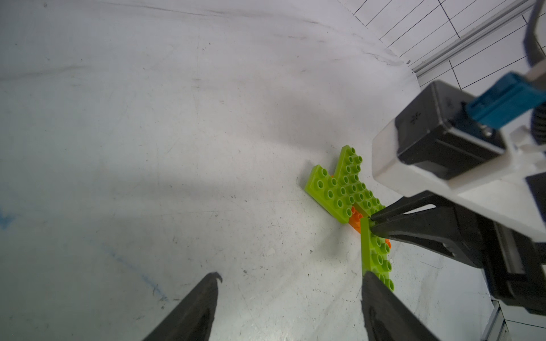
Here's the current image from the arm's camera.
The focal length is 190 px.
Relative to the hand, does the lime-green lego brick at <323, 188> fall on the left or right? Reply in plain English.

Hmm, right.

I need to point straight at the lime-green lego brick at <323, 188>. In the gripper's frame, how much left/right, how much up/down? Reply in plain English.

Move 4.6 centimeters to the right and 2.0 centimeters down.

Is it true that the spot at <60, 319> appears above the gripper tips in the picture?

No.

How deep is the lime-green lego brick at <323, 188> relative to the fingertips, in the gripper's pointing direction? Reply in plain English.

I'd say 11.1 centimeters.

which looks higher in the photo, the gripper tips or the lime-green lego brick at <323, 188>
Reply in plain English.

In the photo, the lime-green lego brick at <323, 188> appears higher than the gripper tips.

